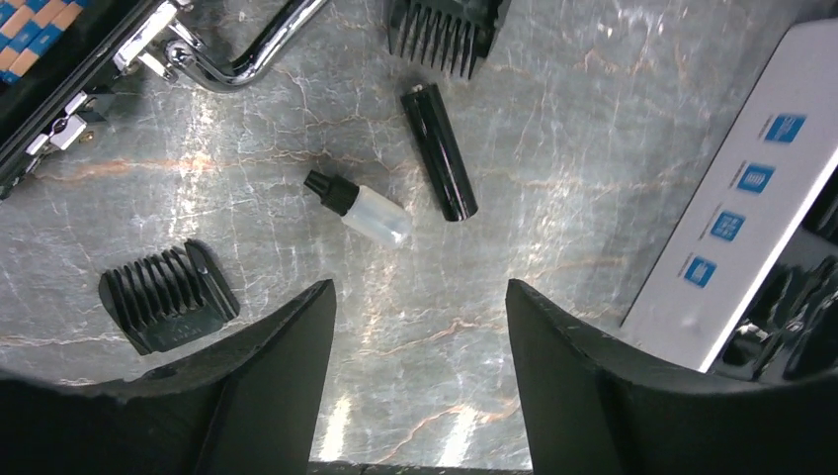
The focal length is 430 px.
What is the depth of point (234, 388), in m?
0.071
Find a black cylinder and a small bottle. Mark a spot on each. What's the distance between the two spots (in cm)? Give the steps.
Black cylinder: at (423, 104), depth ≈ 19.2 cm
Small bottle: at (374, 215), depth ≈ 20.4 cm
Offset in the image plane ≈ 5.4 cm
Depth offset = 20.4 - 19.2 = 1.2 cm
Total distance = √(offset in the image plane² + depth offset²) = √(5.4² + 1.2²) = 5.5 cm
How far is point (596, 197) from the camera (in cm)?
25.1
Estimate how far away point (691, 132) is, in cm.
25.3
